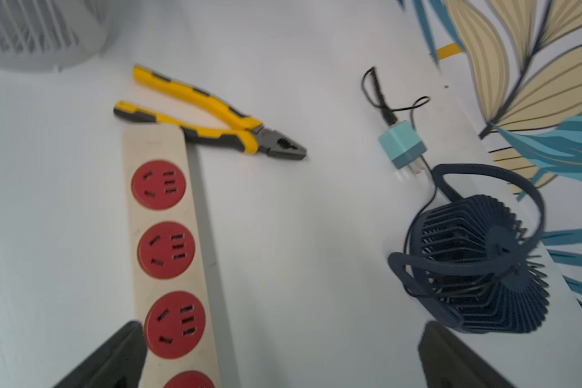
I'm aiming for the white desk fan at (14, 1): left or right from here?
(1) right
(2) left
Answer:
2
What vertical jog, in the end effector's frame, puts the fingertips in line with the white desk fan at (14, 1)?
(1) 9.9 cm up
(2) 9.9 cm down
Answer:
1
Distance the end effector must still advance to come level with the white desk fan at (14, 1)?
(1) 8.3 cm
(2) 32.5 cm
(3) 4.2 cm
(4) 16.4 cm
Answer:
4
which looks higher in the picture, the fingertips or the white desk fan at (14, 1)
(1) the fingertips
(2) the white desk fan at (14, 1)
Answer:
2
